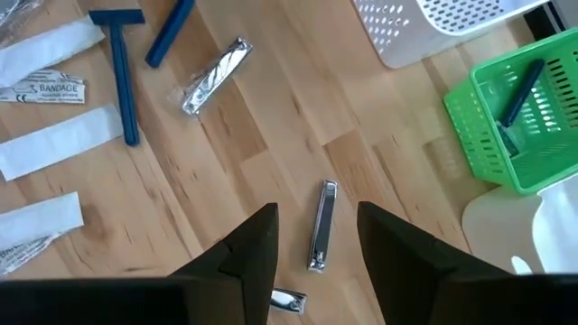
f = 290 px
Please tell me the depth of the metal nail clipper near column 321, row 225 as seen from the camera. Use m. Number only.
0.253
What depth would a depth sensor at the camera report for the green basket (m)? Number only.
0.297
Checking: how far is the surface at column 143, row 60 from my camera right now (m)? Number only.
0.246
